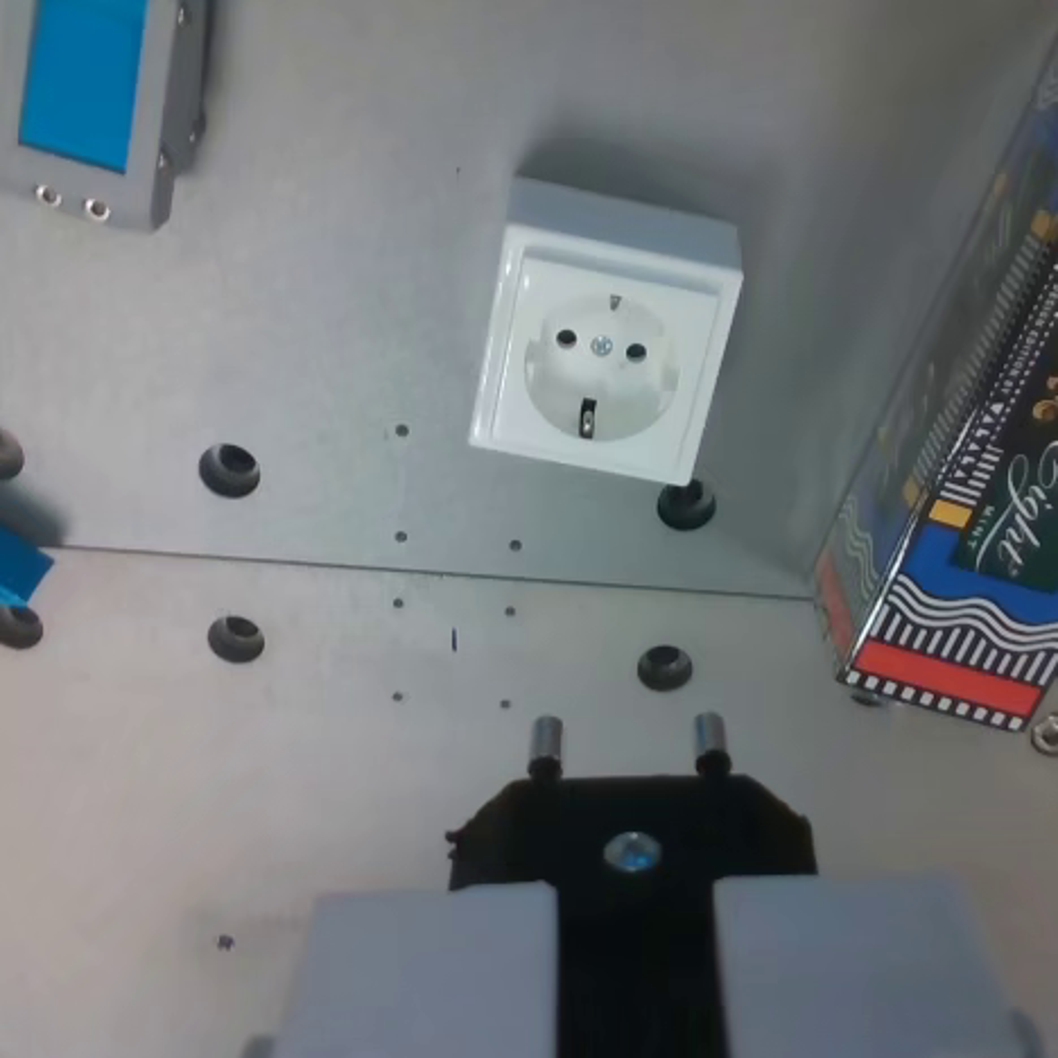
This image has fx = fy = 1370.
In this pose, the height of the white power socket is 5.1 cm.
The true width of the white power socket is 5.8 cm.
